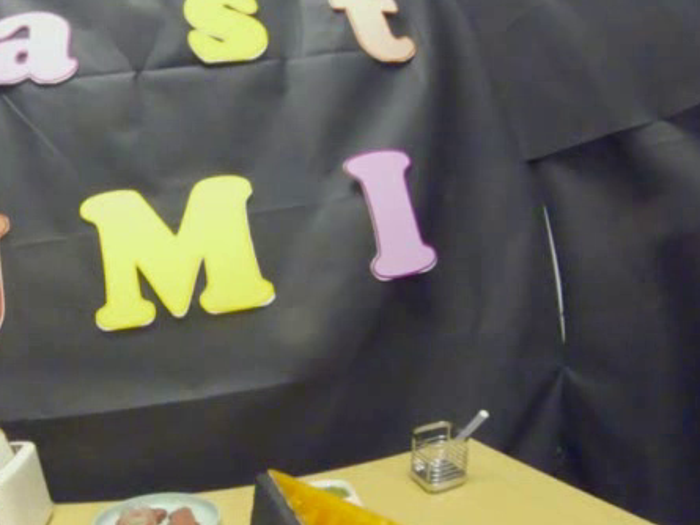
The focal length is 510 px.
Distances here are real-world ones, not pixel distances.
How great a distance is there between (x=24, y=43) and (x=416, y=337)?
1173mm

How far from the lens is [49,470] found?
760 mm

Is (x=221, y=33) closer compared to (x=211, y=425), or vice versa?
(x=211, y=425)

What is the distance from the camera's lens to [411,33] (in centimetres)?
131.6

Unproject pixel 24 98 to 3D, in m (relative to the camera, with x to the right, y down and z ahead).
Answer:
(-0.661, -0.433, 0.903)

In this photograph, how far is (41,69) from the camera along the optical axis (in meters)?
0.93

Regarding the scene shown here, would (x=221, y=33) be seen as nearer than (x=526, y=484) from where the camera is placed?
No

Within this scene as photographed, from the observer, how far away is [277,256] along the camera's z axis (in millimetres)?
1033

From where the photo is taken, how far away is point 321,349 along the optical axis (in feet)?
3.35

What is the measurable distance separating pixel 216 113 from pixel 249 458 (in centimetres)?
82.6

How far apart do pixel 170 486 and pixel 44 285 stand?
51.3cm

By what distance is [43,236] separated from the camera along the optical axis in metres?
0.86

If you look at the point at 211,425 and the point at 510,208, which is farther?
the point at 510,208

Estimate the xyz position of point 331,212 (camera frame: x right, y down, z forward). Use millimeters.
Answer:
(-37, -118, 1096)

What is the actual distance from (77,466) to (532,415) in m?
1.09

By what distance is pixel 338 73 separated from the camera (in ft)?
3.90

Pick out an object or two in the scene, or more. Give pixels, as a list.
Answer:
- white holder (2, 491)
- small wire basket (439, 456)

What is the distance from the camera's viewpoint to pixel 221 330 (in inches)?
37.45
